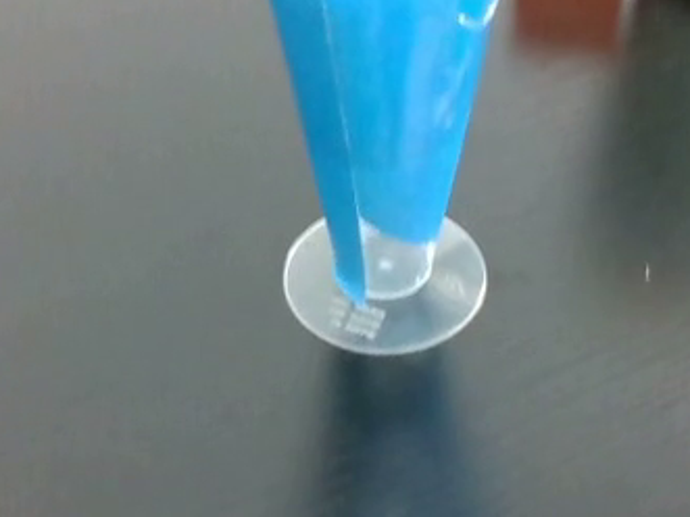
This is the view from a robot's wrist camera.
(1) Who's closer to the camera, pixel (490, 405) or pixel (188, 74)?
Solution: pixel (490, 405)
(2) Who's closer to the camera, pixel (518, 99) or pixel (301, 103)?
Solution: pixel (301, 103)
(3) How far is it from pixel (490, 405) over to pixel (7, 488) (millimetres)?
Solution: 114 millimetres
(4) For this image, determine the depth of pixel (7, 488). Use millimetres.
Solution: 286 millimetres
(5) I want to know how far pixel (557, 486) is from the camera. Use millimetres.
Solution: 282 millimetres
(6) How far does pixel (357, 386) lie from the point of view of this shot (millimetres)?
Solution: 305 millimetres
